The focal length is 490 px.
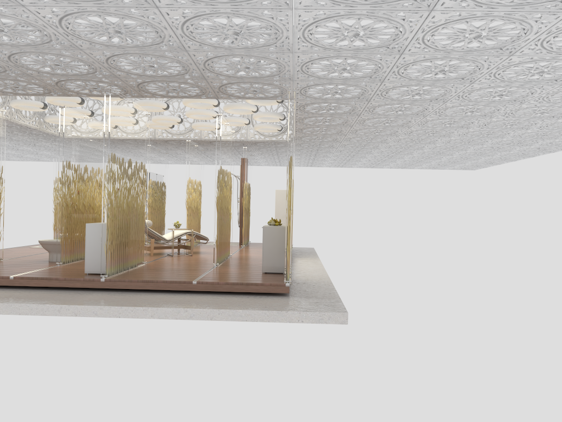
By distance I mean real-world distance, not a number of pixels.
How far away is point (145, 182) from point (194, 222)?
4198 mm

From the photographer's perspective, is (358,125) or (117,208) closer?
(117,208)

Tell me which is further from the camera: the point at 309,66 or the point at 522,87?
the point at 522,87

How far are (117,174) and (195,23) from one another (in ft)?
9.56

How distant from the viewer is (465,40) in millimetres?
5093

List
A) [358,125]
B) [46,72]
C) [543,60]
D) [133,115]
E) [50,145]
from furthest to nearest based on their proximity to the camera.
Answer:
[50,145], [358,125], [133,115], [46,72], [543,60]

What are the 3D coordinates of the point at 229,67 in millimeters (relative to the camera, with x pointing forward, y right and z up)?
(6247, -666, 1842)

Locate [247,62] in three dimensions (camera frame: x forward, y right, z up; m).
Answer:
(6.02, -0.42, 1.84)

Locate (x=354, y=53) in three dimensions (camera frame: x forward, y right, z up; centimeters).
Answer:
(559, 84, 181)

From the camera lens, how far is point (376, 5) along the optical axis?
426cm

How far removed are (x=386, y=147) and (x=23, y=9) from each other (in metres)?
10.5

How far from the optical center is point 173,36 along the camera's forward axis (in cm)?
516

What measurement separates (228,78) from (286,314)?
3356 millimetres

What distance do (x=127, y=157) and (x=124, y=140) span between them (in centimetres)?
27

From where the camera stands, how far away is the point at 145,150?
8167mm

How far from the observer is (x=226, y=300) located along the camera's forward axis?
19.9ft

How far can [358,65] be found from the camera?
6043mm

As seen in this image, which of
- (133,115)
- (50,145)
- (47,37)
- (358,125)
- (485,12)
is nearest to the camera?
(485,12)

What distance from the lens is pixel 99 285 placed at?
6526 millimetres

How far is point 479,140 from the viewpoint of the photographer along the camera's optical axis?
12.0m

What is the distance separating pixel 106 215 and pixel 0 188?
2890 mm

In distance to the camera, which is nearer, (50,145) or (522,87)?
(522,87)

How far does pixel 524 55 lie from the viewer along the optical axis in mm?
5505
